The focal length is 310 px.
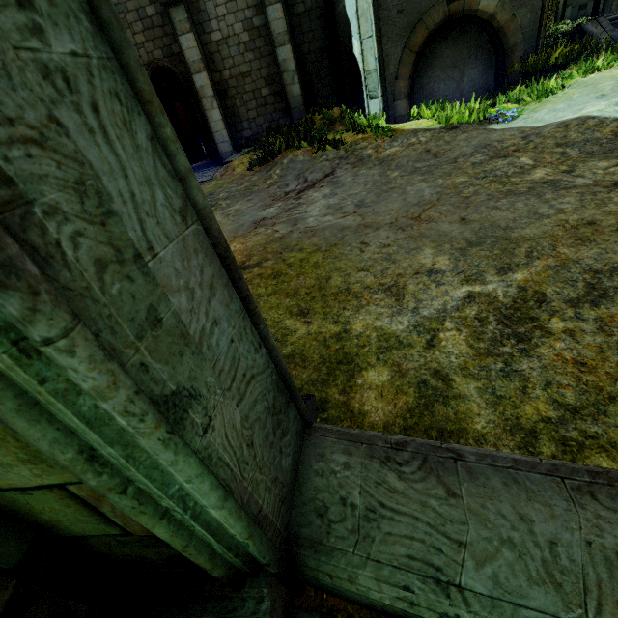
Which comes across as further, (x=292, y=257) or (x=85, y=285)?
(x=292, y=257)

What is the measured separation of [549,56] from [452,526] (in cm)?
1115

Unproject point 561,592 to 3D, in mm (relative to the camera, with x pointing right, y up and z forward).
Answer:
(879, -987, 1076)

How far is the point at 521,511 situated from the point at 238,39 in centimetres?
1548

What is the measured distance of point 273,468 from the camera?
1358 mm

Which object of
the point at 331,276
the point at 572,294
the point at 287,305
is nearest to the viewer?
the point at 572,294

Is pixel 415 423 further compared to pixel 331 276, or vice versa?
pixel 331 276

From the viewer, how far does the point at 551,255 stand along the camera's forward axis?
9.63ft

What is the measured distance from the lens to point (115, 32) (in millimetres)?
726

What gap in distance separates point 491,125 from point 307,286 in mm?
6399

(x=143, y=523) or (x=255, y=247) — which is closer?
(x=143, y=523)

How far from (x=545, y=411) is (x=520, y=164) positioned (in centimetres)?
446

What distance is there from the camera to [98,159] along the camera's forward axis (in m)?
0.68

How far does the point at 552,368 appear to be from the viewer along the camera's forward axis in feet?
6.89

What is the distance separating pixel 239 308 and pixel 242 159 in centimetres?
1155

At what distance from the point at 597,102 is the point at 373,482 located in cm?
788

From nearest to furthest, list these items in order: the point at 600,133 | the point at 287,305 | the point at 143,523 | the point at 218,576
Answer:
the point at 143,523, the point at 218,576, the point at 287,305, the point at 600,133

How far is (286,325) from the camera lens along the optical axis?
316 centimetres

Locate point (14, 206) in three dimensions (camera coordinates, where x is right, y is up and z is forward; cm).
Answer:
(-49, 17, 51)

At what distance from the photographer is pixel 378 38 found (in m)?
7.94

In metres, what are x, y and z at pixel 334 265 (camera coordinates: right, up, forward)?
(0.31, 0.54, 3.79)

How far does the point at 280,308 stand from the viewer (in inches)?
133

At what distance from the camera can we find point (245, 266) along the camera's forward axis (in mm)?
4344
